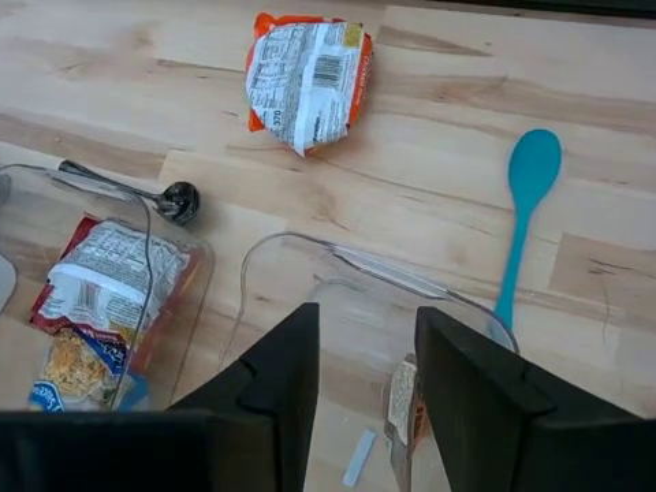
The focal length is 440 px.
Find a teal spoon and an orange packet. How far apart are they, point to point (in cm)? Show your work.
Teal spoon: at (526, 205), depth ≈ 33.8 cm
Orange packet: at (305, 78), depth ≈ 37.0 cm
Offset in the image plane ≈ 20.3 cm
Depth offset = 37.0 - 33.8 = 3.2 cm
Total distance = √(offset in the image plane² + depth offset²) = √(20.3² + 3.2²) = 20.6 cm
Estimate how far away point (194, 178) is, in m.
0.429
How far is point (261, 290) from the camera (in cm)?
38.6
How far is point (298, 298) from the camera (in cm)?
37.6
